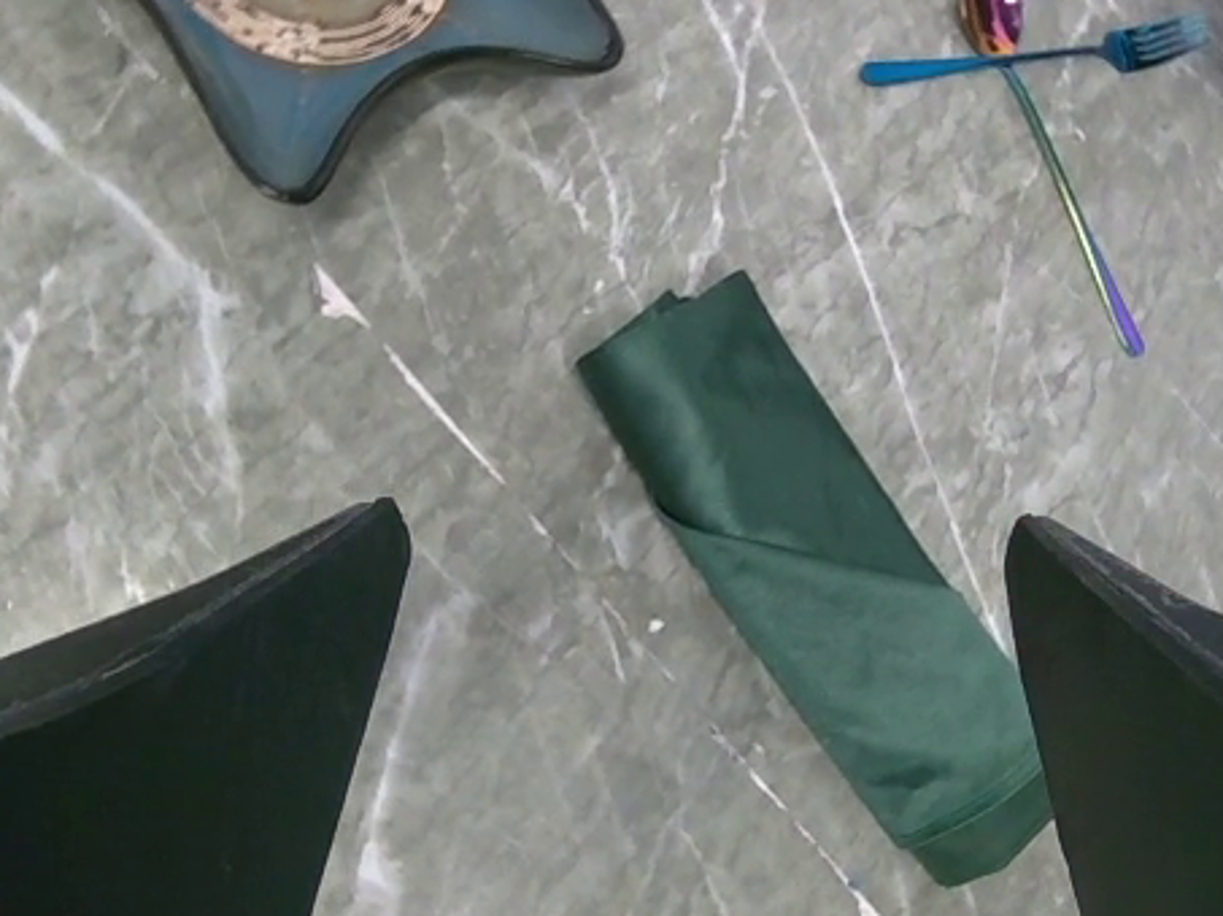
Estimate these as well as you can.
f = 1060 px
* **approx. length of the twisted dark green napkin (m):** 0.248
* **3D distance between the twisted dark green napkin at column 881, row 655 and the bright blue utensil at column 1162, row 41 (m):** 0.375
